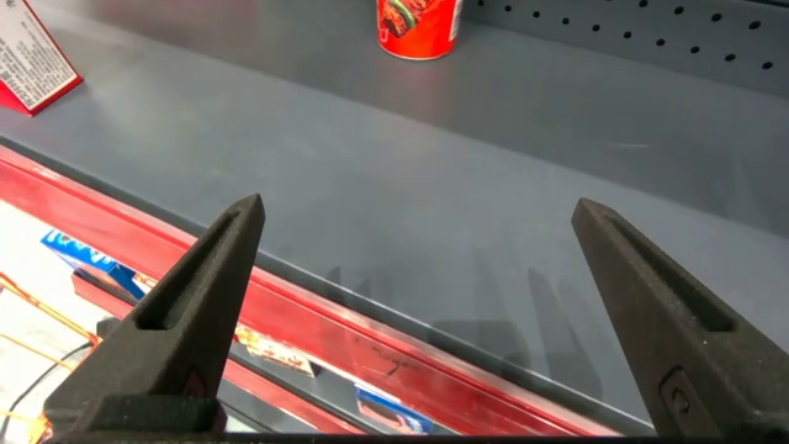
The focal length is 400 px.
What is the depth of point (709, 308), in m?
0.081
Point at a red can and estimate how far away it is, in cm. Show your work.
Location: (417, 22)
Opposite edges: (379, 30), (456, 30)
Size in the image = 456 - 379 = 77 px
True size ≈ 6.9 cm
Distance = focal length × true size / size in the image = 400 × 6.9 / 77 = 35.8 cm
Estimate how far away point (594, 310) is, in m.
0.212
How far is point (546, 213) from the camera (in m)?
0.251
